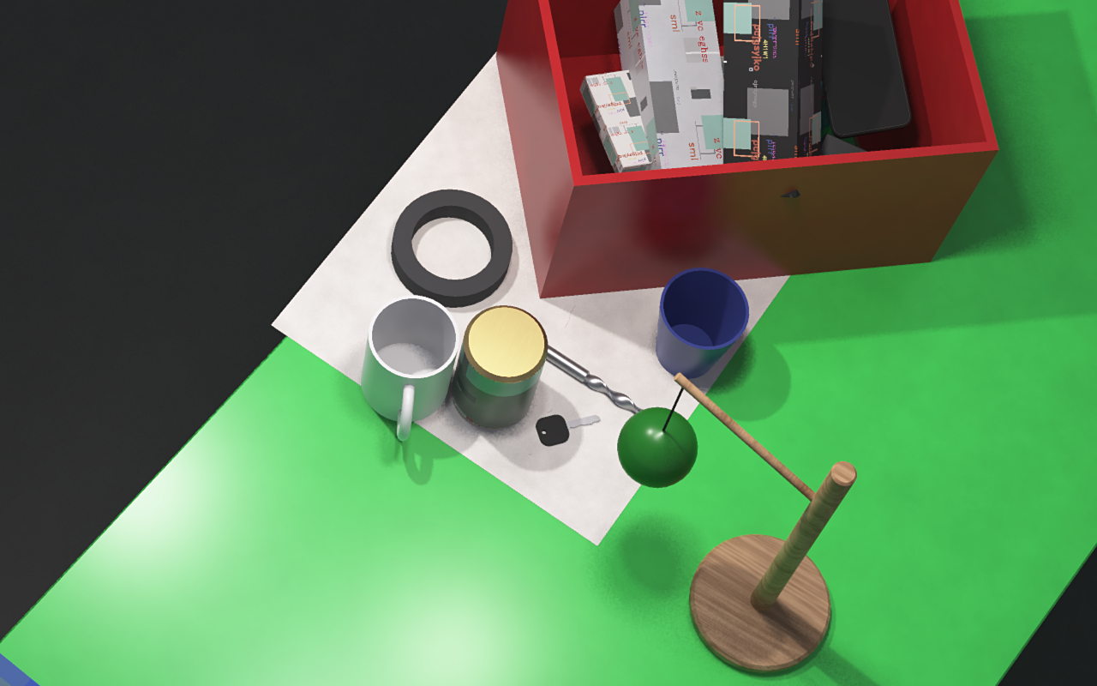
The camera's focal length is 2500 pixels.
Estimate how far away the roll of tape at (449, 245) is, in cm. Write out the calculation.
Real size: about 11.1 cm
Edge pixels: (395, 225), (508, 268)
Size in pixels = sqrt((508 - 395)^2 + (268 - 225)^2) = 121 px
Depth = focal length * real size / size in pixels = 2500 * 11.1 / 121 = 229.3 cm
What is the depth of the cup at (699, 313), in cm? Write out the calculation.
Real size: about 10.0 cm
Edge pixels: (658, 359), (731, 279)
Size in pixels = sqrt((731 - 658)^2 + (359 - 279)^2) = 108 px
Depth = focal length * real size / size in pixels = 2500 * 10.0 / 108 = 231.5 cm
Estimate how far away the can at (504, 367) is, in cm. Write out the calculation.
Real size: about 7.2 cm
Edge pixels: (458, 356), (539, 377)
Size in pixels = sqrt((539 - 458)^2 + (377 - 356)^2) = 84 px
Depth = focal length * real size / size in pixels = 2500 * 7.2 / 84 = 214.3 cm
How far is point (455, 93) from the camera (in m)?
3.457
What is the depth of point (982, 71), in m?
2.474
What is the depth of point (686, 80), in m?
2.232
